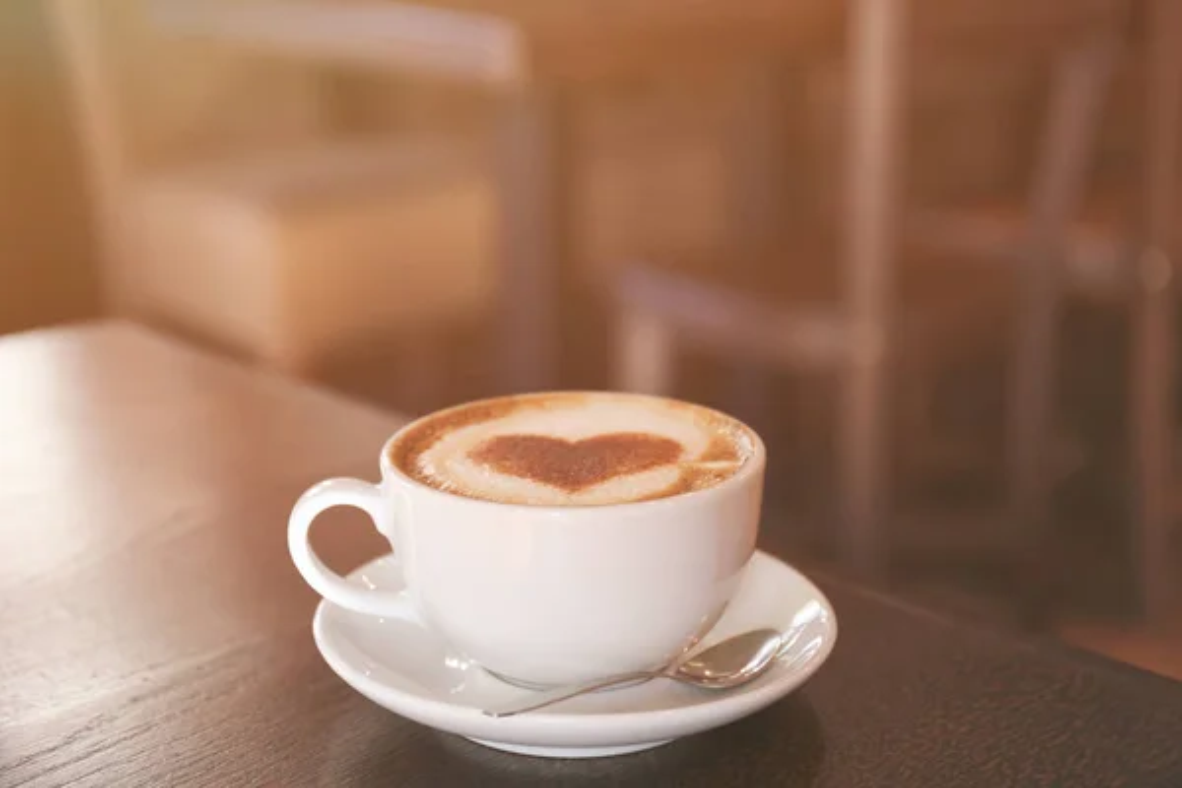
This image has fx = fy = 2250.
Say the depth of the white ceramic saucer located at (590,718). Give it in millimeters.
598 millimeters
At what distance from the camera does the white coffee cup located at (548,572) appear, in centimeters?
61.3 centimeters
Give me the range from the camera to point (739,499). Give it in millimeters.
631 millimeters
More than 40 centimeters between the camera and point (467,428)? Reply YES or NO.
YES
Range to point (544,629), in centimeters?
62.0 centimeters
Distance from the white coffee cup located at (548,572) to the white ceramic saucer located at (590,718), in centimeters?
4.2 centimeters
